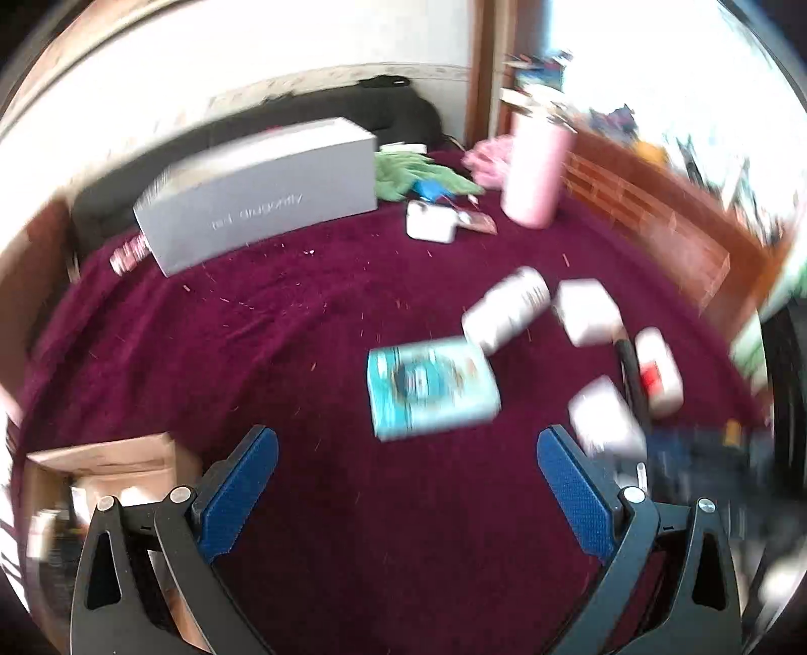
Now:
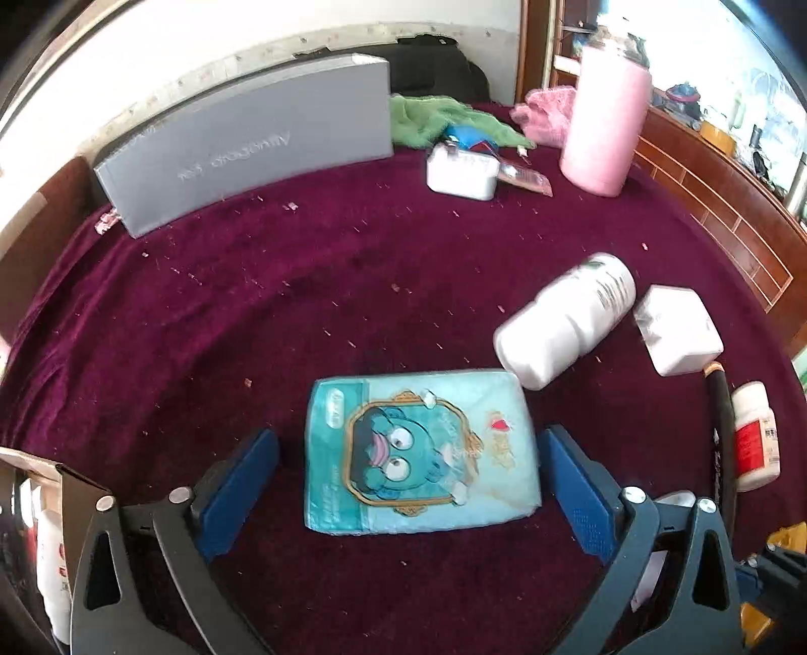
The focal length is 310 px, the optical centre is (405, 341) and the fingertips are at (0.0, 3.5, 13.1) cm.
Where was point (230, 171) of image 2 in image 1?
[253, 222]
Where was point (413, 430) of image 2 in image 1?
[427, 370]
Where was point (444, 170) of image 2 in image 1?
[418, 222]
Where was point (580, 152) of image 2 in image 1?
[517, 198]
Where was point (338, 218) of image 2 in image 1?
[348, 260]
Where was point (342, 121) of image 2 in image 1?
[341, 185]
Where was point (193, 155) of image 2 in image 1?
[224, 210]
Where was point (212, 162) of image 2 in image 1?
[240, 215]
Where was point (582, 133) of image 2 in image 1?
[518, 184]
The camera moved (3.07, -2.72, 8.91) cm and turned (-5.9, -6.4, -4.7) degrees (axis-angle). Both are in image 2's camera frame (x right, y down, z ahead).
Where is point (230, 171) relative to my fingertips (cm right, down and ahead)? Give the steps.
Match in image 1: (253, 222)
Lens distortion: too large to triangulate
Estimated depth: about 20.5 cm
Right of the camera: about -14.9 cm
Down from the camera: about -14.6 cm
Offset = (right, down, depth) - fingertips = (-14.9, -14.6, 20.5) - (0.0, 3.5, 13.1) = (-14.9, -18.1, 7.4) cm
Would closing now pinch that exact spot? no
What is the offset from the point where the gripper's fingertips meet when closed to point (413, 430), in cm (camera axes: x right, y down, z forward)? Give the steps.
Match in image 1: (427, 370)
Lens distortion: small
Corrected for the turn = (427, 370) rotated by (5.9, 6.4, 4.7) degrees = (461, 341)
Disparity in y = 341 - 430 = -89 px
Pixels from centre = 341 - 341 = 0 px
Depth = (focal length * move down - pixels from centre * move ahead) / disparity = (310 * (-2.72) - 0 * 8.91) / (-89) = (-843.2 - 0) / (-89) = -843.2 / (-89) = 9.5 cm
Right of the camera = (x - centre x) * depth / focal length = (413 - 405) * 9.5 / 310 = 0.2 cm
Down from the camera = (y - centre y) * depth / focal length = (430 - 341) * 9.5 / 310 = 2.7 cm
Offset = (right, down, depth) - fingertips = (0.2, 2.7, 9.5) - (0.0, 3.5, 13.1) = (0.2, -0.8, -3.6) cm
Would closing now pinch that exact spot? maybe
